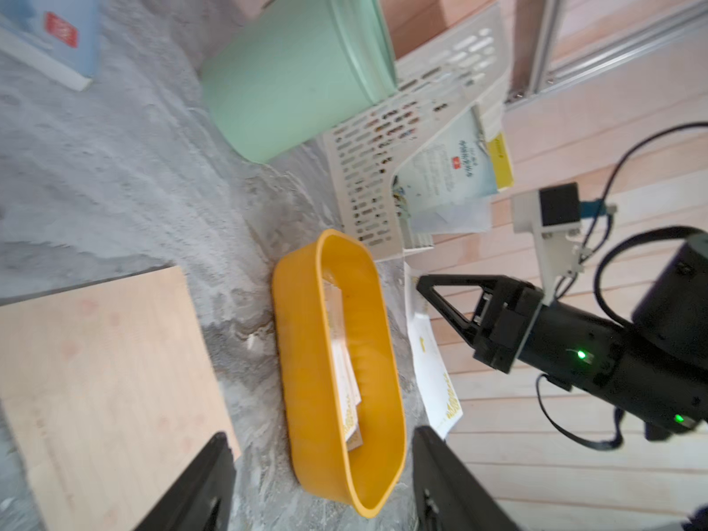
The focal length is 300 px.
The z-distance from the camera to the surface at (5, 32) is 129 millimetres.
The estimated depth of the surface at (625, 351) from the camera is 230 millimetres.
In the comparison between the surface at (602, 382) and the surface at (638, 461), the closer to the camera is the surface at (602, 382).
Between the surface at (474, 237) and the surface at (106, 74), the more distant from the lens is the surface at (474, 237).
As far as I can tell, the surface at (633, 337) is 234 millimetres from the camera.
distance from the surface at (474, 237) to the surface at (5, 32) is roughly 801 millimetres
